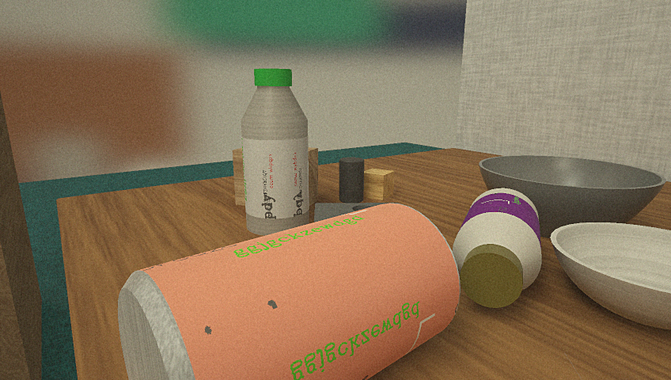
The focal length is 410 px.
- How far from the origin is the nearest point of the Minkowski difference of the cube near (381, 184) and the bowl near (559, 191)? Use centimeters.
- About 9.8 cm.
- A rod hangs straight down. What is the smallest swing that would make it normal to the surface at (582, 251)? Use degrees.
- About 53 deg.
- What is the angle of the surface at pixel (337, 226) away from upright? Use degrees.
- About 86 deg.
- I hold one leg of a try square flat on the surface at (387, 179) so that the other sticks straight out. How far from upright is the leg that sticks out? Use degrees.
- About 89 deg.
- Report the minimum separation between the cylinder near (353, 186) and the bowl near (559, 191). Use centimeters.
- About 11.3 cm.
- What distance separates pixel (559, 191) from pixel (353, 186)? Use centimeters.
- About 19.1 cm.
